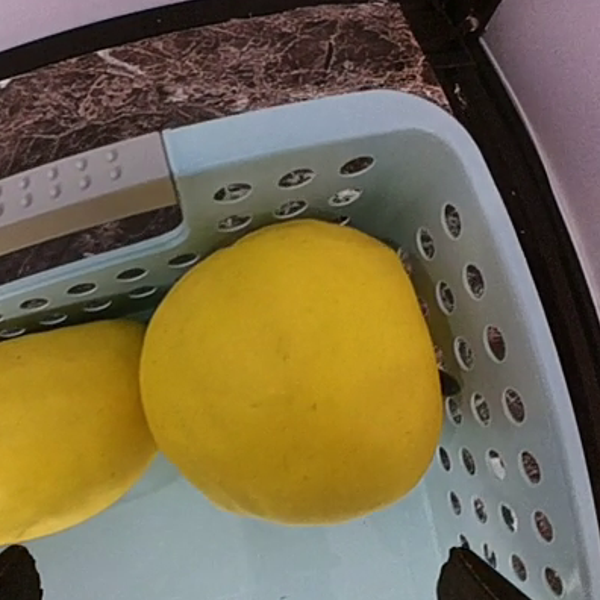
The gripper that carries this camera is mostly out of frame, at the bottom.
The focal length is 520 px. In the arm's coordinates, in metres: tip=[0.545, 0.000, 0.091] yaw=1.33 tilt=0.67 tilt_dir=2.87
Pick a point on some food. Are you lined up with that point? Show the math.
Food: pixel (290, 385)
Spot straight below the gripper: (234, 523)
Offset right in the picture ≈ 0.010 m
Offset up in the picture ≈ 0.039 m
Picture right, in the arm's axes = (cos(yaw), sin(yaw)) = (cos(1.33), sin(1.33)) = (0.238, 0.971)
Picture up, in the arm's axes = (-sin(yaw), cos(yaw)) = (-0.971, 0.238)
Move = offset right × picture right + offset up × picture up = 0.010 × (0.238, 0.971) + 0.039 × (-0.971, 0.238) = (-0.035, 0.019) m
Target = tip + move = (0.545, 0.000) + (-0.035, 0.019) = (0.510, 0.019) m
Length of the move = √((-0.035)² + 0.019²) = 0.040 m
Lined up (within 0.02 m)? 0.040 ≥ 0.02, so no
